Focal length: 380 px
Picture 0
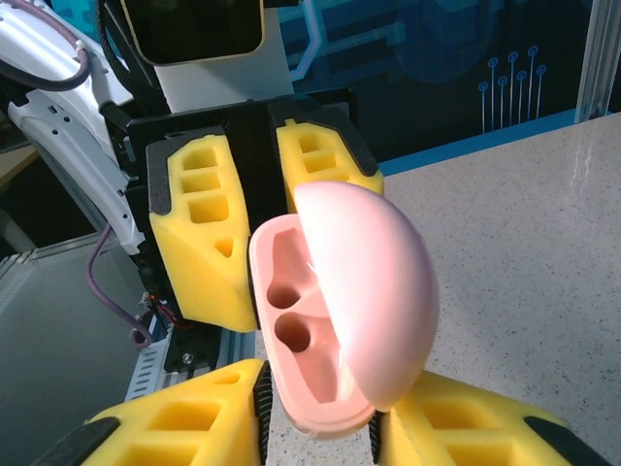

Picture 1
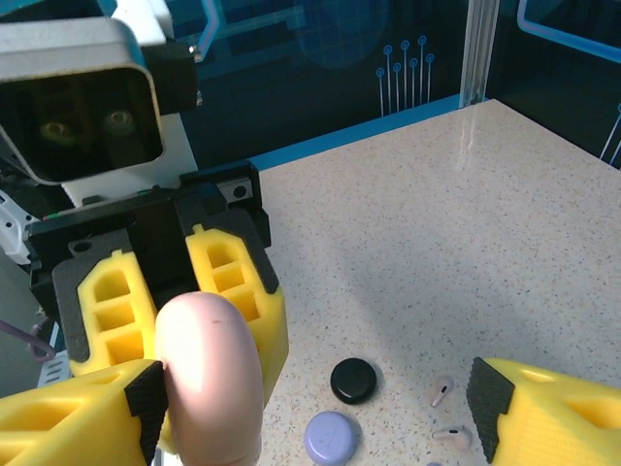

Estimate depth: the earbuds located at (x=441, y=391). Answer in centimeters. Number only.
37.8
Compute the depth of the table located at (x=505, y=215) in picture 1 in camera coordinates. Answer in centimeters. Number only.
55.1
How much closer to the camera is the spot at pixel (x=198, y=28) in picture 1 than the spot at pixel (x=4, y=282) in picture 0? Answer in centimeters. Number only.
16.5
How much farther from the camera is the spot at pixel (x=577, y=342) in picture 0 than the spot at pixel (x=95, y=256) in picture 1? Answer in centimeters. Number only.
25.2
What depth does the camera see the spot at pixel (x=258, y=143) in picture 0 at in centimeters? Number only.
15.0
